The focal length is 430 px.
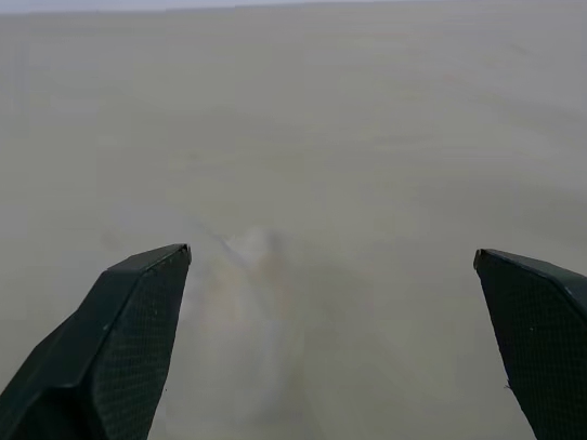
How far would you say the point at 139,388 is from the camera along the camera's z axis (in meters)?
0.071

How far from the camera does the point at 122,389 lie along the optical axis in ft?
0.213

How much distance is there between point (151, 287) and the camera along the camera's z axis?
0.076 metres

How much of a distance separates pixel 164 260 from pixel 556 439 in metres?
0.077

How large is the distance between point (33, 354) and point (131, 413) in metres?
0.018

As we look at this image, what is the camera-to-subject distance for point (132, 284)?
0.231 feet

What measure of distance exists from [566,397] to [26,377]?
0.266ft

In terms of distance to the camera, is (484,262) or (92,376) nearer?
(92,376)

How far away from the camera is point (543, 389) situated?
72 mm

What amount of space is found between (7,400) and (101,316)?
15 mm

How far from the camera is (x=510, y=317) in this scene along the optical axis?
0.084 meters

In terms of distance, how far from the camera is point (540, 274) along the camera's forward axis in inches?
2.97

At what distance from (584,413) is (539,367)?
0.037 feet

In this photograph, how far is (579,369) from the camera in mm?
64

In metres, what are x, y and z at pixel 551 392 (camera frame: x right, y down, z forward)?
(0.044, 0.030, 0.070)

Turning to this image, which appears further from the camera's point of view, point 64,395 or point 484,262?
point 484,262

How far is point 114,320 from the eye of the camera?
0.064m

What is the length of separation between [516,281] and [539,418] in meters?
0.025

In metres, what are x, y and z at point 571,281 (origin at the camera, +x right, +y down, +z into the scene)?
(0.048, 0.011, 0.072)

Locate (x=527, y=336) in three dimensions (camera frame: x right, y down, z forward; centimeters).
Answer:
(4.4, 2.2, 7.8)
